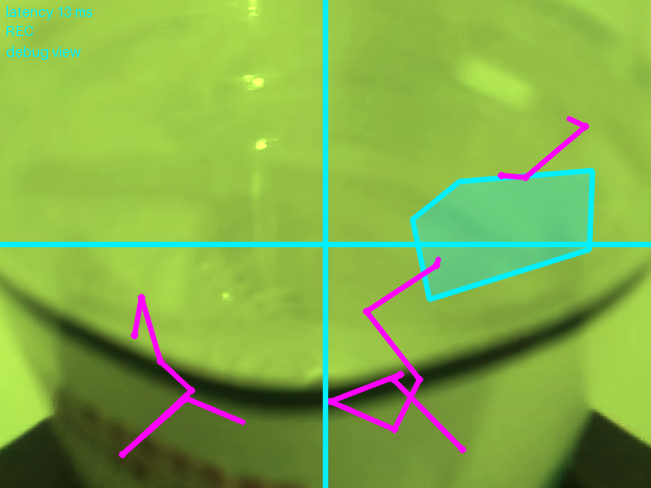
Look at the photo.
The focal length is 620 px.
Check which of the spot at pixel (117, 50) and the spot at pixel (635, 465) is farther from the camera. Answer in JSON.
{"result": "spot at pixel (117, 50)"}
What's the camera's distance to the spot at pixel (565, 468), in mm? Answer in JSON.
{"result_mm": 74}
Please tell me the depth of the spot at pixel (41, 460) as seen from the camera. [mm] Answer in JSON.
{"result_mm": 75}
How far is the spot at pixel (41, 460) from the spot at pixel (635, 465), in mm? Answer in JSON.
{"result_mm": 69}
